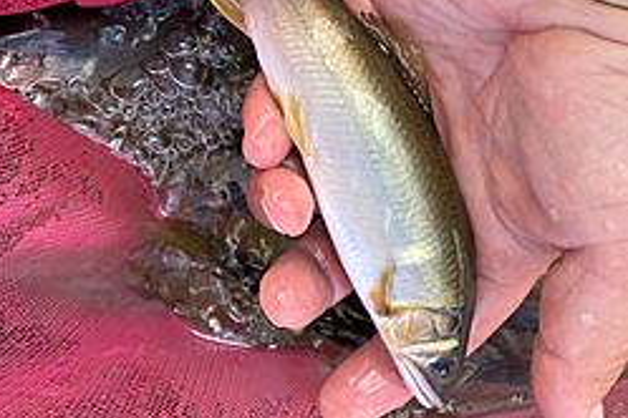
If you measured the fish dorsal fin located at (402, 54) with a tape, what would you get along its longest side?
[A] 24mm
[B] 53mm
[C] 16mm
[D] 36mm
Answer: D
Work out how far the fish dorsal fin located at (402, 54) is from the camera's viewpoint.
[A] 51mm
[B] 91mm
[C] 290mm
[D] 163mm
Answer: C
